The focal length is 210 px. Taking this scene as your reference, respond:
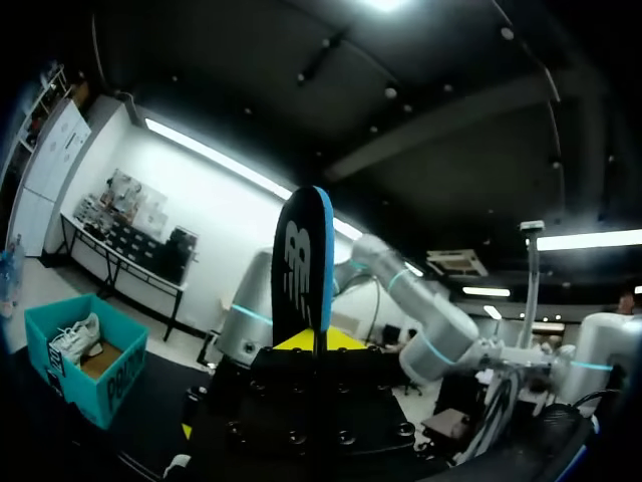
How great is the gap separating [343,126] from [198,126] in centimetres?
210.5

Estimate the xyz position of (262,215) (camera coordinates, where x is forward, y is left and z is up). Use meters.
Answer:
(3.134, 0.913, 0.474)

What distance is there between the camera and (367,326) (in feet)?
12.970

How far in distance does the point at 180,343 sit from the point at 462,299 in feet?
21.652

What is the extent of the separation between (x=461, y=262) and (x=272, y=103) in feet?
12.968

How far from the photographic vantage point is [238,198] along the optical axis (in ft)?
9.709

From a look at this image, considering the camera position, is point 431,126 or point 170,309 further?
point 170,309

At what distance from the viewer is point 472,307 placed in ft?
16.891

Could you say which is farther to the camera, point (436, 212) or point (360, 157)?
point (436, 212)

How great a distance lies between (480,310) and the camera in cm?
501.0

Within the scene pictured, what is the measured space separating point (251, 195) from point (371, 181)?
6.355 feet

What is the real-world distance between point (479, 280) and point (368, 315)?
8.739 ft

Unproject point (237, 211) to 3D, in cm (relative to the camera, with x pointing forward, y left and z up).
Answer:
(292.8, 125.1, 51.7)

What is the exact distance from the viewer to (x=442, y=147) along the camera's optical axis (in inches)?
82.51

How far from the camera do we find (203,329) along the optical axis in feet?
8.330

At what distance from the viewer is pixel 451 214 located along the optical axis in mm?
3154

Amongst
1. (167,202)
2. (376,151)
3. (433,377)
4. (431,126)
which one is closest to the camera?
(433,377)

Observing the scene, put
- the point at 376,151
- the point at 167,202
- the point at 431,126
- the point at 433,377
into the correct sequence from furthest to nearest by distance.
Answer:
the point at 167,202, the point at 376,151, the point at 431,126, the point at 433,377

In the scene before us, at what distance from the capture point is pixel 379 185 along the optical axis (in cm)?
332.7

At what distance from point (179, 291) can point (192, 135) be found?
2.097 m

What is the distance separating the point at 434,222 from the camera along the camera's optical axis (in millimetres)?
3594

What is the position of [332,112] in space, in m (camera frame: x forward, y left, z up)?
(2.184, -0.126, 1.600)
